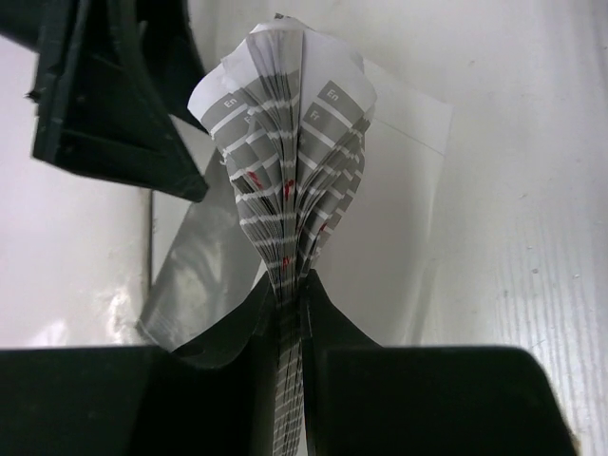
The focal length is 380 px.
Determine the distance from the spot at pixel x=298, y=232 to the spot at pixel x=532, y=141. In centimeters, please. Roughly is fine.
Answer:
It's about 17 centimeters.
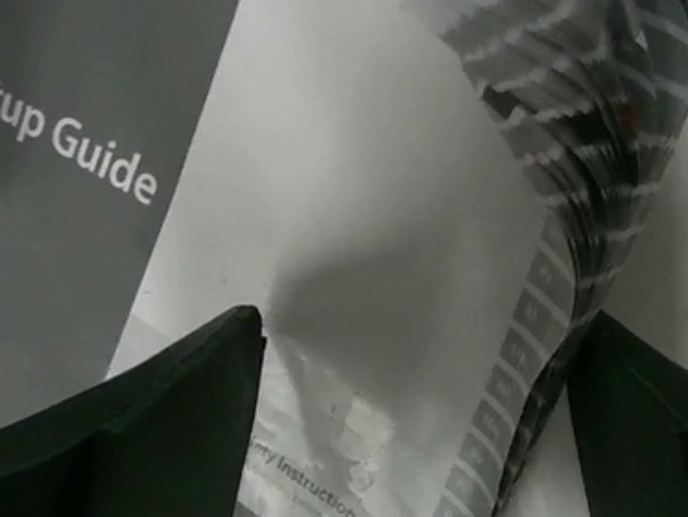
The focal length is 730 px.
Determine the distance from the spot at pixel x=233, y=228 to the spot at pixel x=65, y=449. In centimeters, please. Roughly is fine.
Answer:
It's about 10 centimeters.
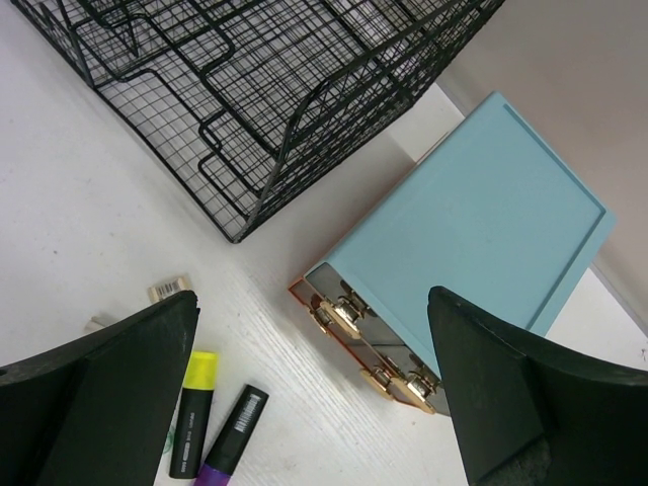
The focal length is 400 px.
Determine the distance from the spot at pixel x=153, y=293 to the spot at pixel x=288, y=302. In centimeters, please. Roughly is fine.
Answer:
It's about 13 centimeters.
